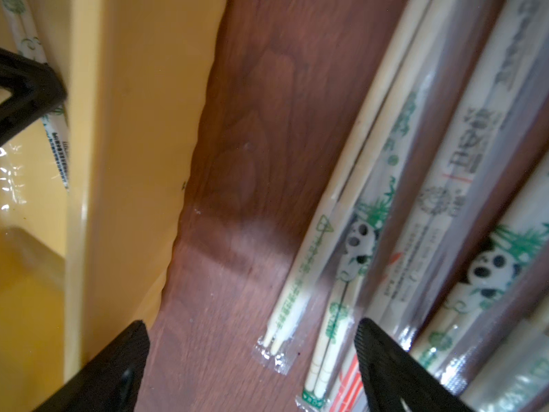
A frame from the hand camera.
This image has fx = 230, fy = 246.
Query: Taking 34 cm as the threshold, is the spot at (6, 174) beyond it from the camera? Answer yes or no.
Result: no
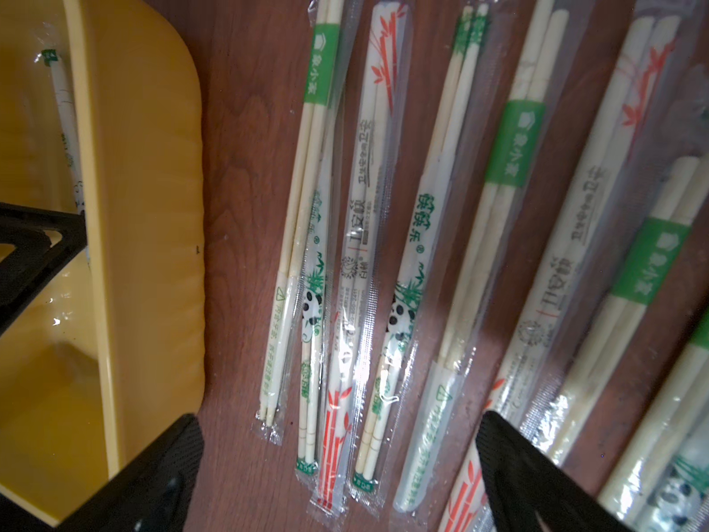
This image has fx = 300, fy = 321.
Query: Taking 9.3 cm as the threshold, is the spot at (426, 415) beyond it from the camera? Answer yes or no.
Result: yes
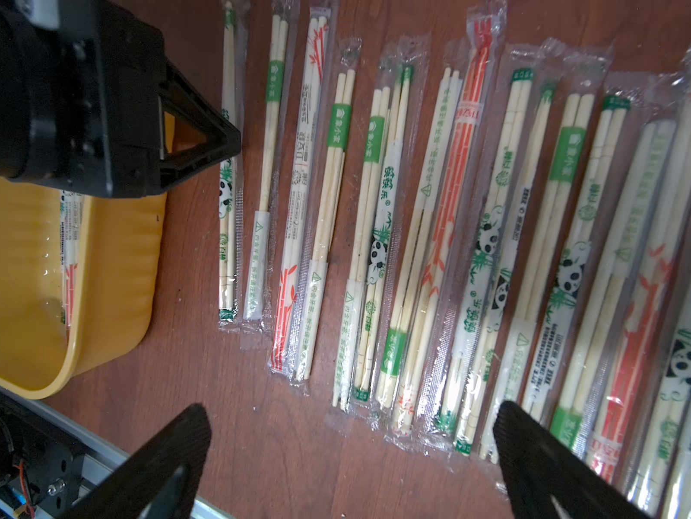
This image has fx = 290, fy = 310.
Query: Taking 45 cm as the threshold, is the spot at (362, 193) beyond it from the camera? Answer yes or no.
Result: no
